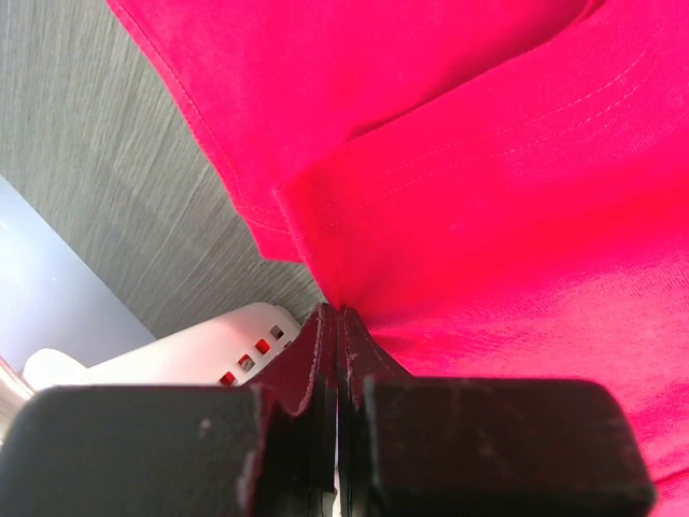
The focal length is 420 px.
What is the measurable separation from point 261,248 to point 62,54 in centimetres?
14.9

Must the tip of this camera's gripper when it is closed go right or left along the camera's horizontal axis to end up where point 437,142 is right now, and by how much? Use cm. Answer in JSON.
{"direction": "right", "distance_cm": 3.4}

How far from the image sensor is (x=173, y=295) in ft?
0.93

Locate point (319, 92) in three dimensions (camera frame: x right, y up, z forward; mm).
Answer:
(-10, 63, 157)

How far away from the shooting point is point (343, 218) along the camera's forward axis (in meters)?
0.16

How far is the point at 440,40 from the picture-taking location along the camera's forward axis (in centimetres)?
13.0

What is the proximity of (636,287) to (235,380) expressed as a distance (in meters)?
0.15

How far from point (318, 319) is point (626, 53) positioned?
109 millimetres

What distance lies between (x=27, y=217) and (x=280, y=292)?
24.8 centimetres

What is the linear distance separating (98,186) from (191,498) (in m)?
0.28

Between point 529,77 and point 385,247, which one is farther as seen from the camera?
point 385,247

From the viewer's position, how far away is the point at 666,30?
0.341 feet

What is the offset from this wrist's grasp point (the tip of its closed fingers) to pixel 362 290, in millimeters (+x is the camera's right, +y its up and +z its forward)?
(10, 7, 14)

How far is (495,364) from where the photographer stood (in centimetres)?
16.6

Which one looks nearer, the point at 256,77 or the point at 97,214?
the point at 256,77

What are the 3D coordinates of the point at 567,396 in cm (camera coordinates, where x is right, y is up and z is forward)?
(1.8, -1.1, 3.4)

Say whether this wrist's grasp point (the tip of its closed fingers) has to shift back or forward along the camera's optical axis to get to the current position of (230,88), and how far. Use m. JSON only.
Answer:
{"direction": "forward", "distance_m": 0.026}

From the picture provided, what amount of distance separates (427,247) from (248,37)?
0.10m

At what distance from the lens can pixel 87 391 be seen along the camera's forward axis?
0.03 meters

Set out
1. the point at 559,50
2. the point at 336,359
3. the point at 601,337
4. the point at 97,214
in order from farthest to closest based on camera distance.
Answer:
the point at 97,214
the point at 601,337
the point at 559,50
the point at 336,359

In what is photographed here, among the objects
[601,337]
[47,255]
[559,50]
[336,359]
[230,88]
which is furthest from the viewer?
[47,255]

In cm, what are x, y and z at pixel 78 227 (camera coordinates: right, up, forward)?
(-19.3, 2.4, 30.2)

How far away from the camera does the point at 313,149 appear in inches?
6.65

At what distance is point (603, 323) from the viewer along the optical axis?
0.469ft

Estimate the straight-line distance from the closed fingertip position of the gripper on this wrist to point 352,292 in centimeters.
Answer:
1.6

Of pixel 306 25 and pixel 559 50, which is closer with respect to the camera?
pixel 559 50

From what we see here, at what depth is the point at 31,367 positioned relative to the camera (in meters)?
0.15
